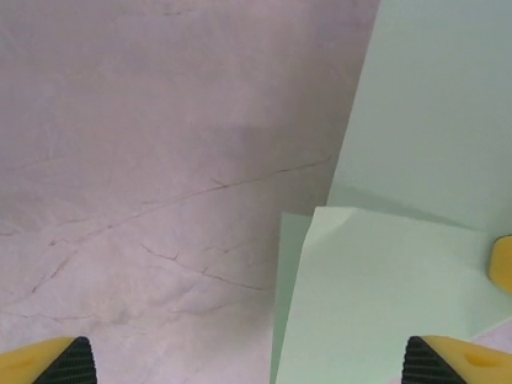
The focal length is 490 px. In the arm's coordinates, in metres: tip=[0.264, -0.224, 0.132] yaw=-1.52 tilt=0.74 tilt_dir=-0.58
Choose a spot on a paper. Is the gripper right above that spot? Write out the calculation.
Paper: at (499, 118)
Spot straight below the gripper: (110, 297)
Offset right in the picture ~ 0.113 m
Offset up in the picture ~ 0.064 m
Picture right, in the arm's axes = (cos(yaw), sin(yaw)) = (cos(-1.52), sin(-1.52)) = (0.051, -0.999)
Picture up, in the arm's axes = (-sin(yaw), cos(yaw)) = (0.999, 0.051)
Move = offset right * picture right + offset up * picture up = 0.113 * (0.051, -0.999) + 0.064 * (0.999, 0.051) = (0.070, -0.110) m
Goal = tip + move = (0.264, -0.224) + (0.070, -0.110) = (0.334, -0.334) m
Distance to move = sqrt(0.070**2 + (-0.110)**2) = 0.130 m
Lined up (within 0.02 m)? 0.130 >= 0.02, so no
